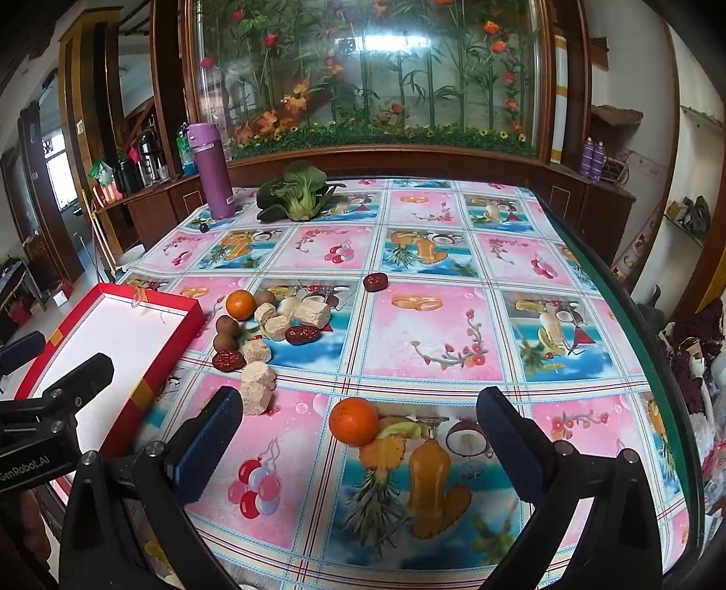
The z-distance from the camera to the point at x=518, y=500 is 133 millimeters.
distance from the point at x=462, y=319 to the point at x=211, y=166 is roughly 541 millimeters
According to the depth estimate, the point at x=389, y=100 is 1051 millimeters from the camera.
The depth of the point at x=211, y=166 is 461 millimeters.
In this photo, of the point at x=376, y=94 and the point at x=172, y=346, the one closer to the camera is the point at x=172, y=346.
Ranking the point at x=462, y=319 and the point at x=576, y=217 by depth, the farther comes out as the point at x=576, y=217.
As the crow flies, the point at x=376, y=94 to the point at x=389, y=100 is 71 millimeters.
